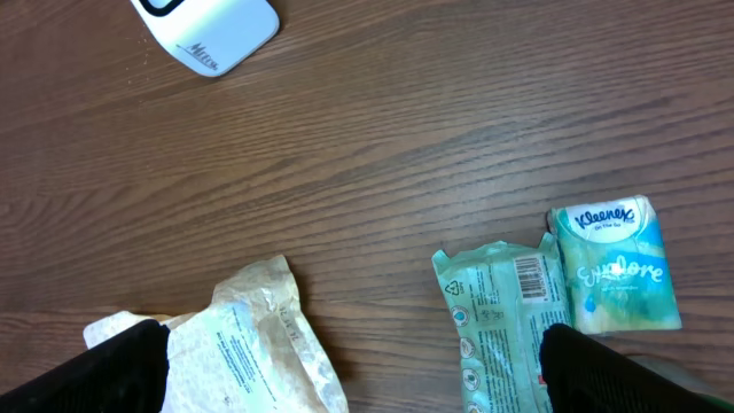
What is the distance between the camera and point (468, 37)?
Looks like 27.2 cm.
Estimate how far from the lens point (584, 127) is.
I'd estimate 24.3 cm.
depth from camera for point (642, 197)
I'd say 20.9 cm.
Does point (119, 275) lie farther from the camera than point (310, 308)?
yes
Need the closer of point (553, 318) and point (145, 227) to the camera.
The closer one is point (553, 318).
Length of the straight line joining point (642, 197) and point (119, 275)?
Roughly 43.4 cm in a straight line.
Give the 3D distance separating point (584, 127) and point (468, 37).
About 10.4 cm apart.
